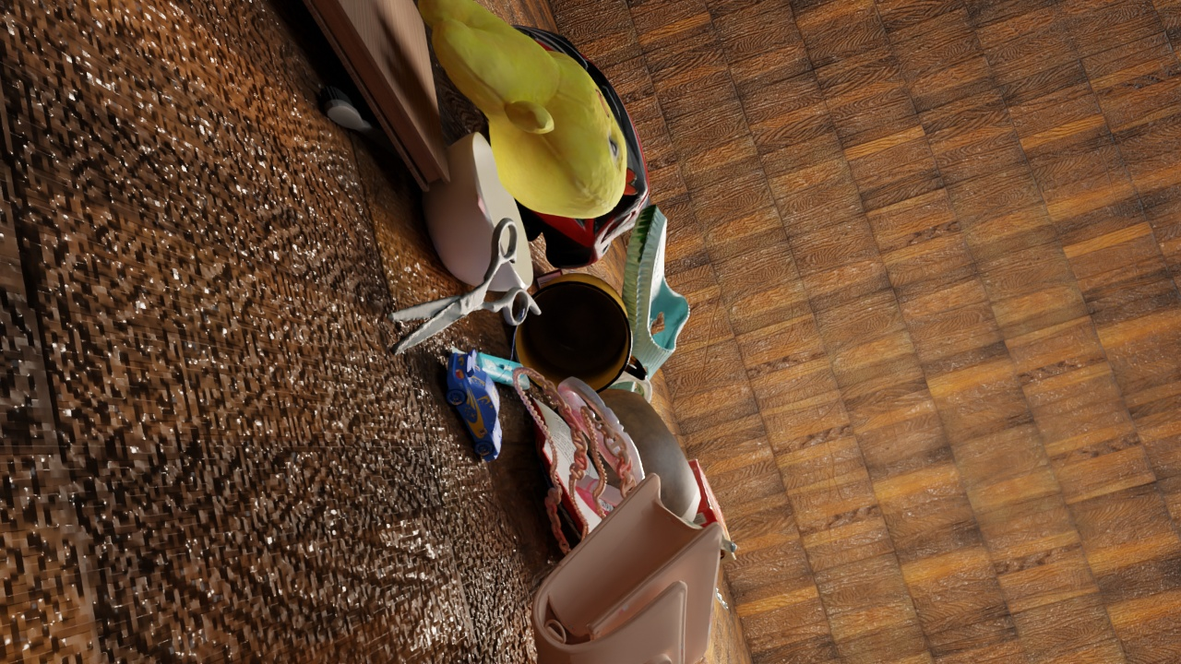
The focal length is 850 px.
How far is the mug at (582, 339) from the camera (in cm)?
75.7
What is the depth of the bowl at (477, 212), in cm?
60.1
